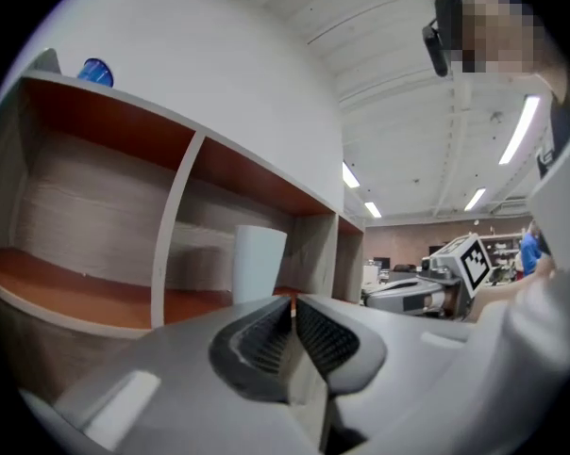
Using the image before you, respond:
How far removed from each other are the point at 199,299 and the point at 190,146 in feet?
0.70

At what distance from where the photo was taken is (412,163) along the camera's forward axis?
1.85 meters

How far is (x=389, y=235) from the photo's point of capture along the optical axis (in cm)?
384.3

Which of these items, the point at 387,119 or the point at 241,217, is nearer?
the point at 241,217

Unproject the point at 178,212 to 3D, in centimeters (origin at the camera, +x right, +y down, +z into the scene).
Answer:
(-18.3, -2.6, 21.4)

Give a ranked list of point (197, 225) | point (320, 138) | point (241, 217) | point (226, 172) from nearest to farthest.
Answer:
point (226, 172), point (197, 225), point (241, 217), point (320, 138)

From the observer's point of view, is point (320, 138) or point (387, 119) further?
point (387, 119)

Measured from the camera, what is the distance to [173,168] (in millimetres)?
197

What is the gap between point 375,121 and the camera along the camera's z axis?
1401mm

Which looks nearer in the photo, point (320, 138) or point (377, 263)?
point (320, 138)

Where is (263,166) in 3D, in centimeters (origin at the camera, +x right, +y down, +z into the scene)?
(-3.0, -8.5, 18.7)

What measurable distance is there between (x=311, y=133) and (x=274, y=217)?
0.43 metres

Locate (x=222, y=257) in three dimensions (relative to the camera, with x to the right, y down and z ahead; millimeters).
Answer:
(-125, 60, 267)

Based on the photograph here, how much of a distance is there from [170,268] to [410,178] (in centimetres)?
355.7

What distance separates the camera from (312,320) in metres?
0.08

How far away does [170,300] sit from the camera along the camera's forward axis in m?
0.15

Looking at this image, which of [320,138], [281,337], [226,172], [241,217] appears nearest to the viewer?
[281,337]

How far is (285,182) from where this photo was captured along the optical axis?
225mm

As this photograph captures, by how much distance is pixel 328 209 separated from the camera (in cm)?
31.8

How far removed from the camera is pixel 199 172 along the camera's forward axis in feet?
0.70

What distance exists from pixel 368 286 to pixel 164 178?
102.34 inches

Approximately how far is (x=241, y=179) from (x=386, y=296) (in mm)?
281

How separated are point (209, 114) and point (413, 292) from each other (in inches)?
19.16
